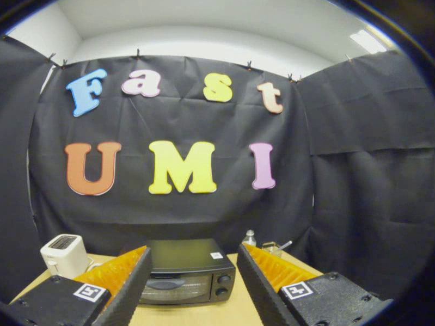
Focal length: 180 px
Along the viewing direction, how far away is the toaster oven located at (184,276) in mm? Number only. 340
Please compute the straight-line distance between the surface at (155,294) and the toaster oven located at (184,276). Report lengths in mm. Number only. 129
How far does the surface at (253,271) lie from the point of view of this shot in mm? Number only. 96
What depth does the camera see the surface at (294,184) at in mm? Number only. 1101
